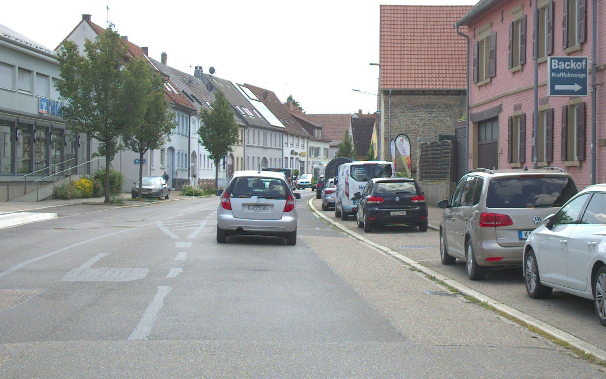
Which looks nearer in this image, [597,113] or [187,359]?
[187,359]

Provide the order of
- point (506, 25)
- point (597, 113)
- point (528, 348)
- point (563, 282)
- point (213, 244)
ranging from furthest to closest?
point (506, 25) → point (597, 113) → point (213, 244) → point (563, 282) → point (528, 348)

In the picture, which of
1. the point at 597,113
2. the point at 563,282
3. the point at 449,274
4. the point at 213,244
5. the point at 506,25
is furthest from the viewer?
the point at 506,25

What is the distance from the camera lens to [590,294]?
466 inches

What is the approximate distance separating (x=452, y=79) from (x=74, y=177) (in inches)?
1015

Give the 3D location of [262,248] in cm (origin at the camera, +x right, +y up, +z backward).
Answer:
(-76, -124, -2165)

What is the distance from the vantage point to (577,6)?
2979 centimetres

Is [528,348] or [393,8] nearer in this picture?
[528,348]

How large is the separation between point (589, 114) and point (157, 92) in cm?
3057

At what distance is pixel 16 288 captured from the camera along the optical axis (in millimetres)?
14086

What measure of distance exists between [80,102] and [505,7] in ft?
117

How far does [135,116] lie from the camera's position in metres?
54.8

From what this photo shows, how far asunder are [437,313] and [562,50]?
2069cm

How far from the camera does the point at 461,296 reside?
46.6 feet

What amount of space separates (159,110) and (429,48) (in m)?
20.1

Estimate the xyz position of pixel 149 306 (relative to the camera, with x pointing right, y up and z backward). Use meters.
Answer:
(-1.69, -1.34, -12.05)

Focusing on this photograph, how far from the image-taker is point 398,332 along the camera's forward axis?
10.6m

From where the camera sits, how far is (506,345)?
390 inches

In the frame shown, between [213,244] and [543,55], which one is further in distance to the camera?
[543,55]

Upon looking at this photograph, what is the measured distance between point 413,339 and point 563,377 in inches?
83.3

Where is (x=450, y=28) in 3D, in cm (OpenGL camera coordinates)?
(1012, 1053, -7296)

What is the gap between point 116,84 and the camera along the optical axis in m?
54.4

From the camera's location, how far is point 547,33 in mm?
30661
